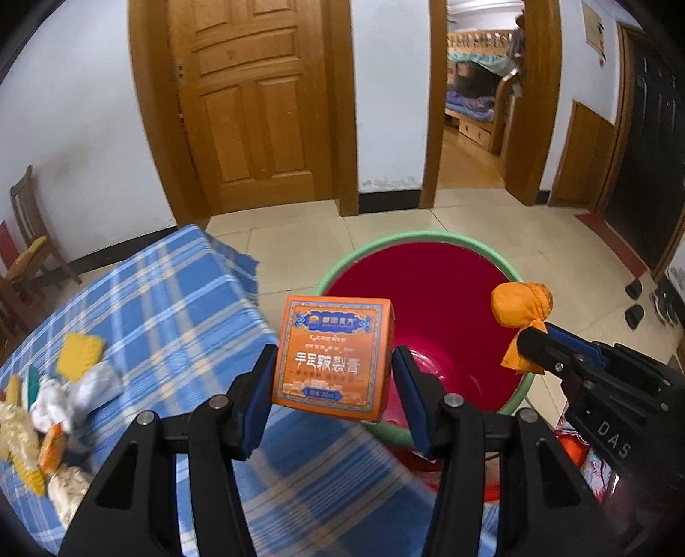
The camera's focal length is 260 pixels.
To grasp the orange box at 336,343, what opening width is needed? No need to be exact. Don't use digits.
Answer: Forty-four millimetres.
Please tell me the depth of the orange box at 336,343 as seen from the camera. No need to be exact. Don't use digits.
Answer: Ninety-six millimetres.
